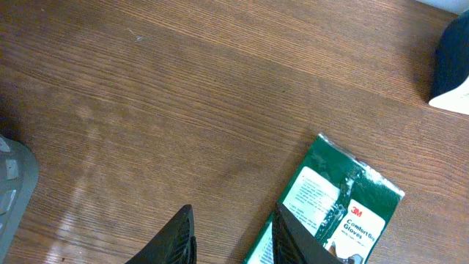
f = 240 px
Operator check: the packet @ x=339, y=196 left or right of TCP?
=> right
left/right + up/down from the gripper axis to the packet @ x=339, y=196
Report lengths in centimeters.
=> 12.6 centimeters to the right and 12.3 centimeters down
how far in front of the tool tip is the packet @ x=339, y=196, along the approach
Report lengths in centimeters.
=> approximately 15.1 centimeters
